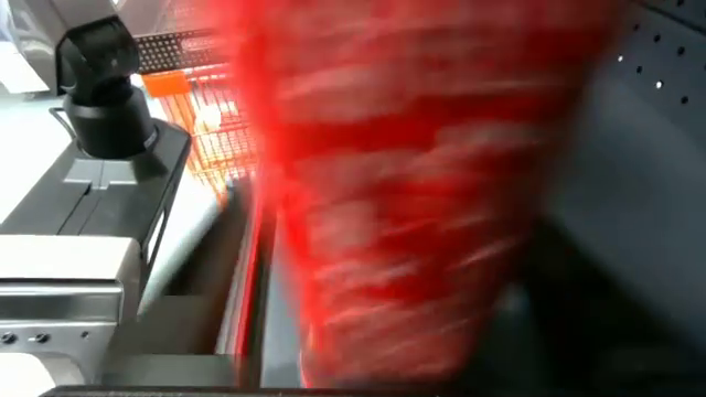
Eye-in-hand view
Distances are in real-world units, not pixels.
Query: Pixel x=686, y=100 from pixel x=142, y=109, distance?
Result: roughly 54.6 cm
Query: Need to know the nearer one: pixel x=674, y=129 or pixel x=111, y=206.
Result: The closer one is pixel x=674, y=129.
Query: Under 20 cm from the camera, pixel x=91, y=220?
Result: No.
Query: What's the depth to pixel x=142, y=109?
Result: Estimated at 45.1 cm.
Query: Pixel x=674, y=129 is how far from pixel x=130, y=220?
Result: I'd say 52.3 cm.
Query: Straight-line distance, pixel x=91, y=220 to pixel x=160, y=184?
Result: Close to 8.5 cm.
Query: distance camera pixel x=130, y=220
Result: Its depth is about 41.0 cm.
